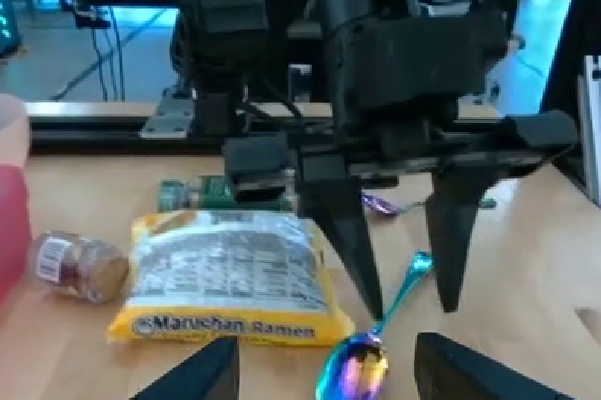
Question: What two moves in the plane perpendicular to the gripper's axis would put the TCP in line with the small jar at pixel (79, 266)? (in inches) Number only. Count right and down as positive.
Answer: [-5.4, 2.1]

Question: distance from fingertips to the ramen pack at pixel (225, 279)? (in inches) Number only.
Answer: 7.4

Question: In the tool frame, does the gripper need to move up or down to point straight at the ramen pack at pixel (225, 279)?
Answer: down

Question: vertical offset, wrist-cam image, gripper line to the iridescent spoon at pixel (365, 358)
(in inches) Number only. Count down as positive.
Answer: 3.3

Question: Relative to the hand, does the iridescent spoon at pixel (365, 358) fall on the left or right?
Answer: right

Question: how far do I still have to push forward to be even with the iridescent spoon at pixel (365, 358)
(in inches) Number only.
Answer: 5.4

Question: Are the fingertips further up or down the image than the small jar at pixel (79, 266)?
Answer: down

